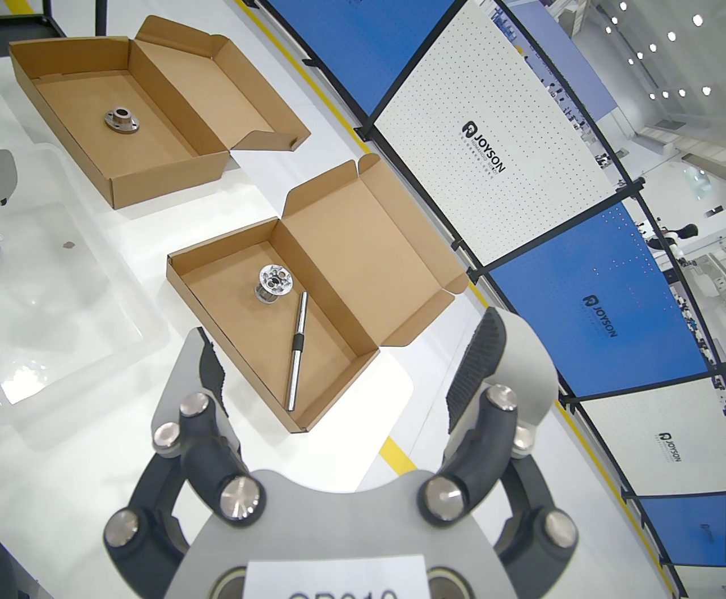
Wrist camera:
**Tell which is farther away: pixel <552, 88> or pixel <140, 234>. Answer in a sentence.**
Given pixel <552, 88> and pixel <140, 234>, the farther one from the lens is pixel <552, 88>.

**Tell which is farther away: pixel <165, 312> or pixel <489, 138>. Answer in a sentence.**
Given pixel <165, 312> and pixel <489, 138>, the farther one from the lens is pixel <489, 138>.

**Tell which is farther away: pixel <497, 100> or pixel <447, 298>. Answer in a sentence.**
Given pixel <497, 100> and pixel <447, 298>, the farther one from the lens is pixel <497, 100>.

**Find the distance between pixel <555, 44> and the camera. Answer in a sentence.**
From the look of it, pixel <555, 44> is 2.76 meters from the camera.

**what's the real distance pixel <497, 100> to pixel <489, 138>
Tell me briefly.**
Straight-line distance, pixel <497, 100> to pixel <489, 138>: 0.20 meters.

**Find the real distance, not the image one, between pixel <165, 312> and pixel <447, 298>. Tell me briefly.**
Straight-line distance, pixel <165, 312> to pixel <447, 298>: 0.49 meters.

